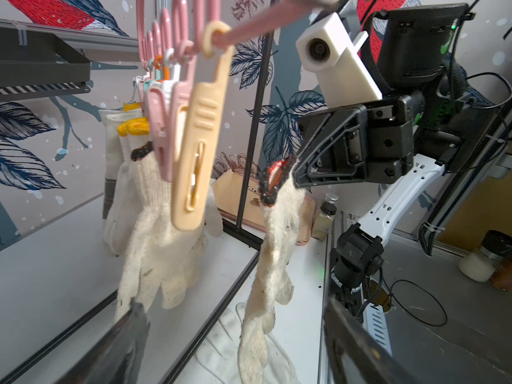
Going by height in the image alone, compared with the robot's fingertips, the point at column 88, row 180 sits higher.
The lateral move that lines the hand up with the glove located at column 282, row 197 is 4 cm right.
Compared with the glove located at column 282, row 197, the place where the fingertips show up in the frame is lower.
